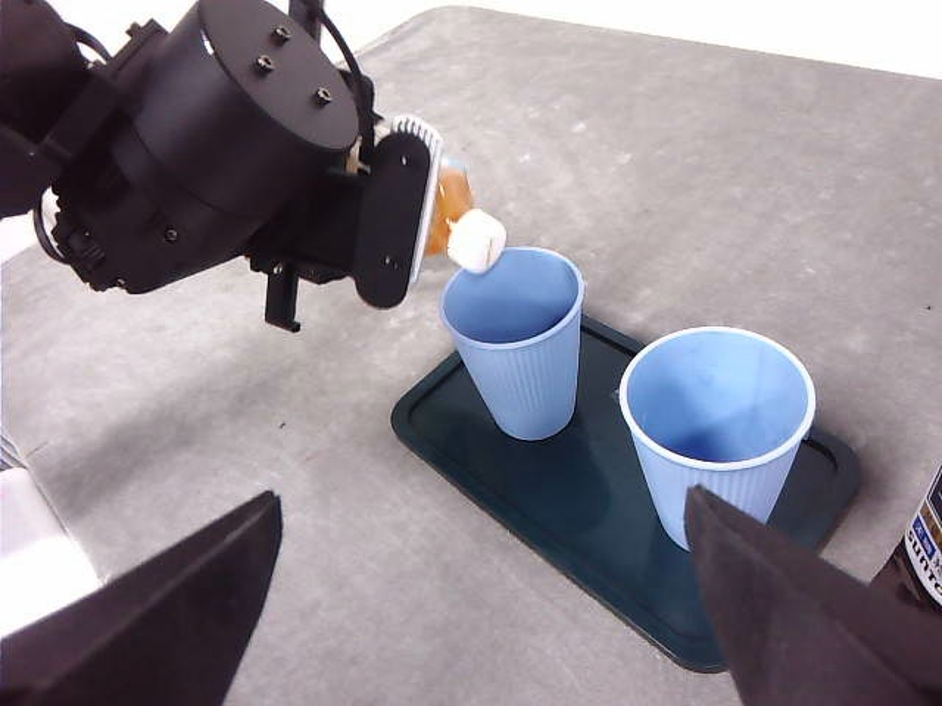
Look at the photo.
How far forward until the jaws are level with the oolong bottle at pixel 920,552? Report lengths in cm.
9.2 cm

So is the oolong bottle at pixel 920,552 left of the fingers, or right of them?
right

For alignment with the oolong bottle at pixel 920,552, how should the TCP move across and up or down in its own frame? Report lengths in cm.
right 15.7 cm, down 8.2 cm

